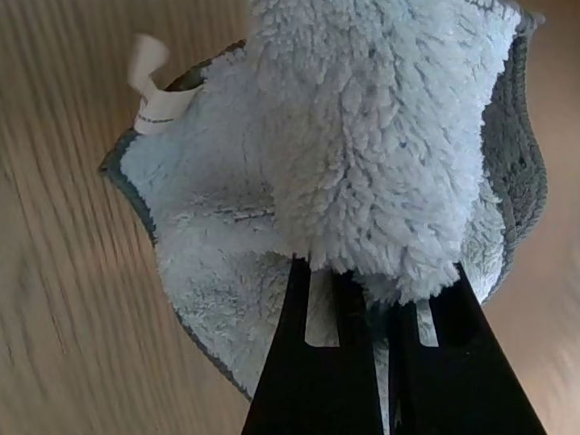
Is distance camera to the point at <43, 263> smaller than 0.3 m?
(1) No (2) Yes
2
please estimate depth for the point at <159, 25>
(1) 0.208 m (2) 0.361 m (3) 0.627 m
1
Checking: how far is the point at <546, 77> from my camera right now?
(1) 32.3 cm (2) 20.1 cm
1
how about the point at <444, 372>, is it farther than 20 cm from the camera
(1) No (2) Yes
1
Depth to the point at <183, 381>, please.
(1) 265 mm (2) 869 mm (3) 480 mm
1
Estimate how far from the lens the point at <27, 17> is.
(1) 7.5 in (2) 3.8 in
1
